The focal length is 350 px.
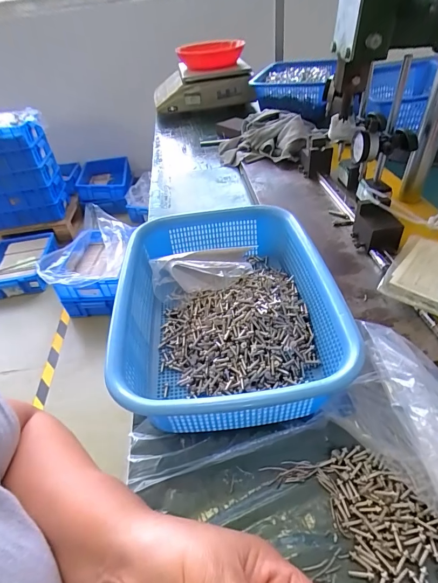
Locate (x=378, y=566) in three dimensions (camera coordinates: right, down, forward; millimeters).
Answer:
(102, 177, 224)

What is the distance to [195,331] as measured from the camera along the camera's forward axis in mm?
360

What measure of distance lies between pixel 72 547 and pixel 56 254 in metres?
1.44

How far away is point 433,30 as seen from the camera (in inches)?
15.46

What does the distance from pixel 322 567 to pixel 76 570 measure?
15.6cm

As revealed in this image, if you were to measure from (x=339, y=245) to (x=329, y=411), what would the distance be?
0.25 meters

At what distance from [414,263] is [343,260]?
0.261 ft

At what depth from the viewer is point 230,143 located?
0.79 meters

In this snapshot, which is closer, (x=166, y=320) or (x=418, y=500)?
(x=418, y=500)

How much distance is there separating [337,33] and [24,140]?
2.06 meters

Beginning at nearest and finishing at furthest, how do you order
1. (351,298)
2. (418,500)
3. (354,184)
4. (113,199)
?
(418,500)
(351,298)
(354,184)
(113,199)

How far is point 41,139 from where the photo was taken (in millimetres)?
2103

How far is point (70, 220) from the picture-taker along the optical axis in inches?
85.31

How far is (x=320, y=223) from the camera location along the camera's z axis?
525mm

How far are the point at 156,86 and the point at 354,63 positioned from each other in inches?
46.05

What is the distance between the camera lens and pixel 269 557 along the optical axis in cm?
19.8

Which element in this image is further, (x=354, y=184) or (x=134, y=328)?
(x=354, y=184)

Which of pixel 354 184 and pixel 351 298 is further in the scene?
pixel 354 184

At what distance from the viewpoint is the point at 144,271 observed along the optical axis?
0.43m

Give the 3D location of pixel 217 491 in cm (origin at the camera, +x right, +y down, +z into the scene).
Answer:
(-0.1, 15.1, 26.4)

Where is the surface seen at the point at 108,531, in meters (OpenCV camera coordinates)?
(-0.067, 0.145, 0.211)

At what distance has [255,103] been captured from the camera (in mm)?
1034

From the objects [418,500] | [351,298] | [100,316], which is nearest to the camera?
[418,500]
